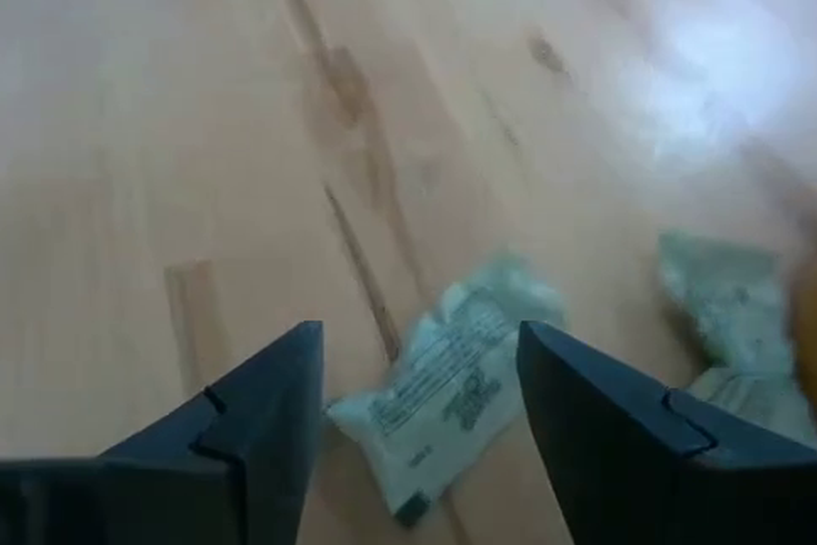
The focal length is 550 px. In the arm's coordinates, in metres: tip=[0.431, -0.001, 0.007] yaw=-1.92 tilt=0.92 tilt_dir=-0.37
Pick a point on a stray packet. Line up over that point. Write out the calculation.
Stray packet: pixel (424, 422)
Going straight down, the gripper lands at: (431, 363)
Error right in the image ≈ -0.001 m
Error up in the image ≈ -0.011 m
Image right, in the arm's axes = (cos(yaw), sin(yaw)) = (cos(-1.92), sin(-1.92)) = (-0.342, -0.940)
Image up, in the arm's axes = (-sin(yaw), cos(yaw)) = (0.940, -0.342)
Move = error right × image right + error up × image up = -0.001 × (-0.342, -0.940) + (-0.011) × (0.940, -0.342) = (-0.010, 0.005) m
Goal = tip + move = (0.431, -0.001) + (-0.010, 0.005) = (0.421, 0.004) m
Length of the move = √((-0.010)² + 0.005²) = 0.011 m
Lined up before the move (within 0.02 m)? 0.011 < 0.02, so yes
